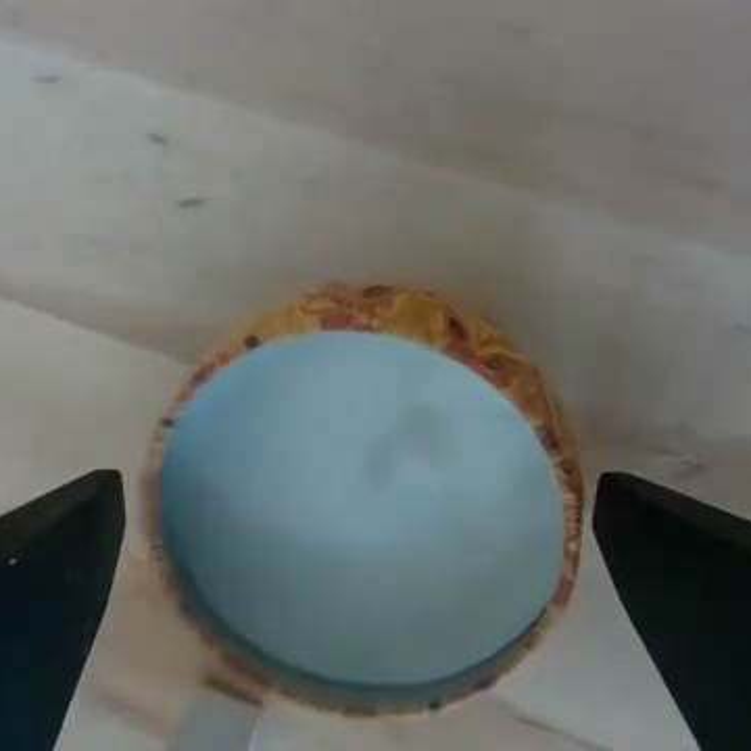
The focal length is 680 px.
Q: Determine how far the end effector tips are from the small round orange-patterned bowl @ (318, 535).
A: My estimate: 9 mm.
